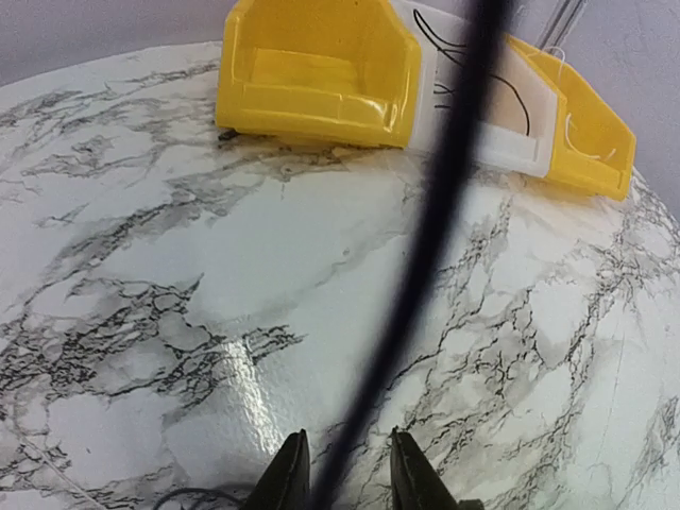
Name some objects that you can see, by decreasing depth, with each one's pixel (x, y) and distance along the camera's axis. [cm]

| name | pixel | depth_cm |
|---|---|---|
| yellow plastic bin | [333, 70] | 30.2 |
| black cable | [425, 29] | 29.2 |
| yellow plastic bin | [594, 151] | 29.2 |
| white plastic bin | [519, 123] | 26.1 |
| black cable | [451, 169] | 26.0 |
| black cable | [206, 494] | 11.4 |

